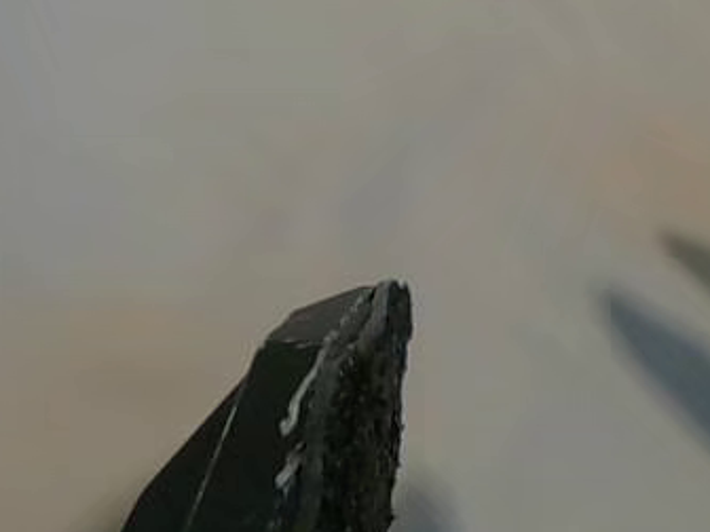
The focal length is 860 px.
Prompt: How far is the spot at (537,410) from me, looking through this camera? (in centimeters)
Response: Roughly 15.6 cm.

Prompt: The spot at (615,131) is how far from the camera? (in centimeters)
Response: Roughly 22.2 cm.

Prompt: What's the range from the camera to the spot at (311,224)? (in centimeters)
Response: Roughly 16.9 cm.

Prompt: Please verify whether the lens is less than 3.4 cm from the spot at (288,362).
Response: No.

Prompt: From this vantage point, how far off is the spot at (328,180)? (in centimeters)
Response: Roughly 17.8 cm.

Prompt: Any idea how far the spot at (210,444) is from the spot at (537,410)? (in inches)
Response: Roughly 3.6 in.

